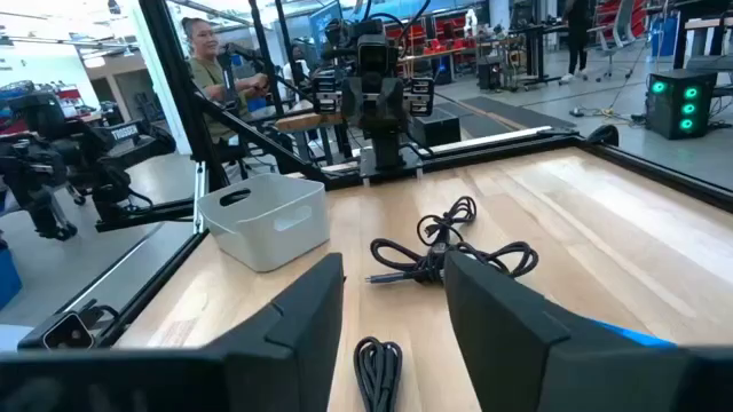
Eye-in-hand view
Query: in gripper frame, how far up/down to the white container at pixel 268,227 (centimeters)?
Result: 14 down
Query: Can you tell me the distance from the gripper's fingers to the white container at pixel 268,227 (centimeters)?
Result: 39
